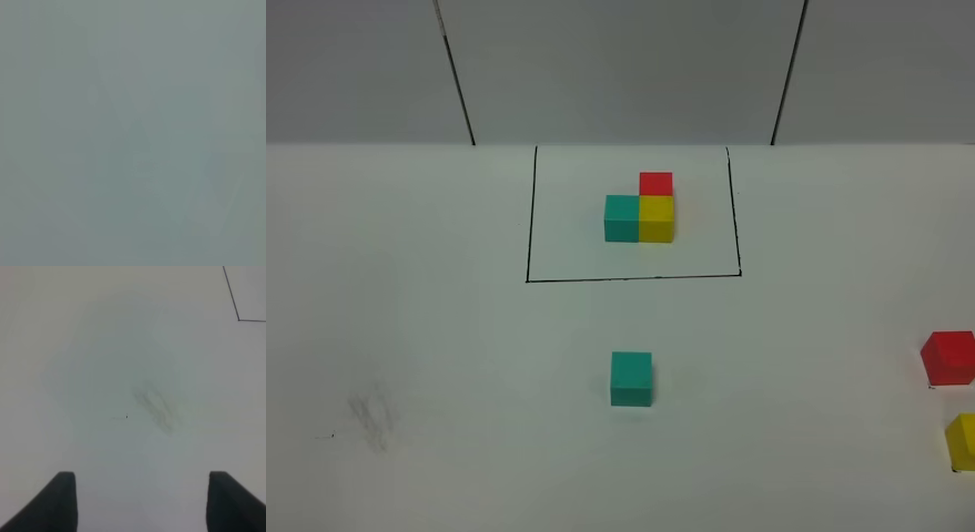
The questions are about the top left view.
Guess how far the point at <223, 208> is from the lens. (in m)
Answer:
Its depth is about 0.381m.
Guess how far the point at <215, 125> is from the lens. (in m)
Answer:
Its depth is about 0.403m.
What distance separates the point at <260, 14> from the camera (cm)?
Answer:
Maybe 43.1cm.
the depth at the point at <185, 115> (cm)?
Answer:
40.9cm from the camera.
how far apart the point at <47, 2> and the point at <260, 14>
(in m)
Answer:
About 0.123m, straight-line.
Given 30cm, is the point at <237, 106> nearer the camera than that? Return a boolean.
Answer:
false
